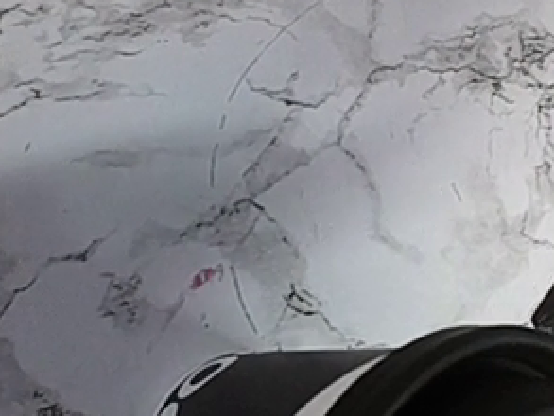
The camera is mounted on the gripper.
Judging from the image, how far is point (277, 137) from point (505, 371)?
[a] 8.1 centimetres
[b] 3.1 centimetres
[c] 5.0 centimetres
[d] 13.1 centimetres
[d]
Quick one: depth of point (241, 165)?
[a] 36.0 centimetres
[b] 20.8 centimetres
[b]
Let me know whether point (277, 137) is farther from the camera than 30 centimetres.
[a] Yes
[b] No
[b]
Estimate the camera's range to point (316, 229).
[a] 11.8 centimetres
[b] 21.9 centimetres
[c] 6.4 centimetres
[b]
